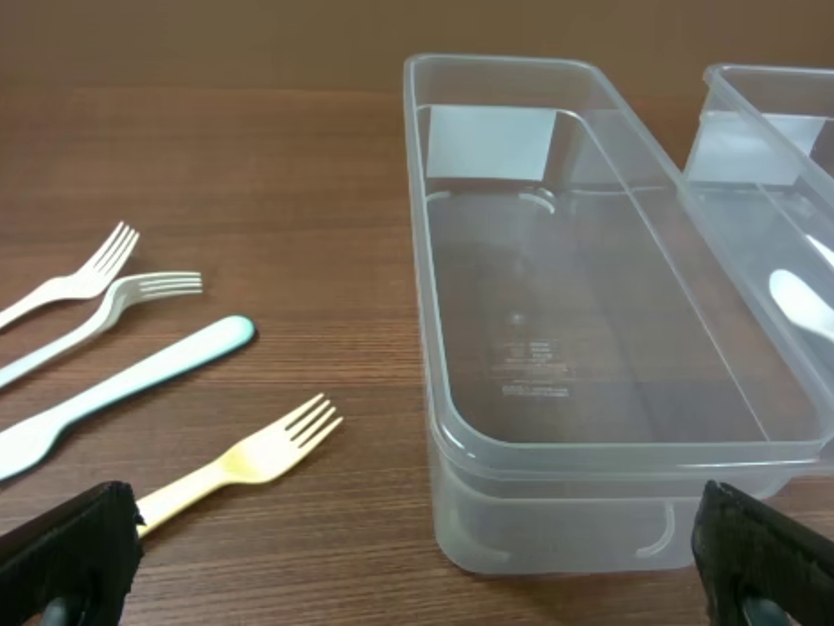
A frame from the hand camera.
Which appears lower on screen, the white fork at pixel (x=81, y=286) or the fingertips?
the fingertips
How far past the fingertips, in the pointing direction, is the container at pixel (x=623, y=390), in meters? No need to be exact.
about 0.19 m
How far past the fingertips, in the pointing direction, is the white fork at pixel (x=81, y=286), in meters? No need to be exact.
about 0.24 m
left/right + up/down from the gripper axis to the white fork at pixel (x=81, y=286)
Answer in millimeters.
left: 198 mm / down: 67 mm
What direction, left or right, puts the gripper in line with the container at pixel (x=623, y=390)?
right
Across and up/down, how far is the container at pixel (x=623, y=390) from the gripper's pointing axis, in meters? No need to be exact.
right: 0.11 m / down: 0.10 m
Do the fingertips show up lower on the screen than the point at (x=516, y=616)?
no
